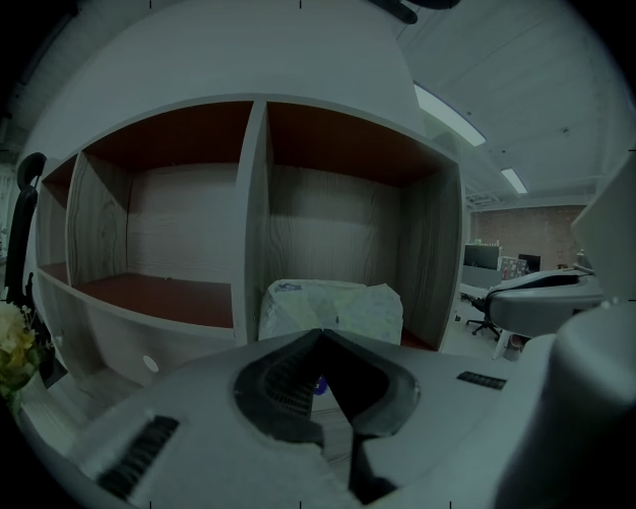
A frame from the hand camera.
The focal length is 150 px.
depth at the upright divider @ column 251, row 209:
11.8 cm
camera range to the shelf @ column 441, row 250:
18.4 cm
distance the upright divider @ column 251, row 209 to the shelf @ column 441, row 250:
24.1 cm
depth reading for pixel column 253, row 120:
9.8 cm
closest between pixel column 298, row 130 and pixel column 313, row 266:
pixel column 298, row 130
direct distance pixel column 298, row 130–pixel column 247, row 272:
15.8 cm
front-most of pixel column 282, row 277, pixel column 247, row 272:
pixel column 247, row 272
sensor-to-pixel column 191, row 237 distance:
21.2 cm
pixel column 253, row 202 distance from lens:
12.2 cm
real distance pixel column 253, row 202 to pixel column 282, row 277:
14.7 cm
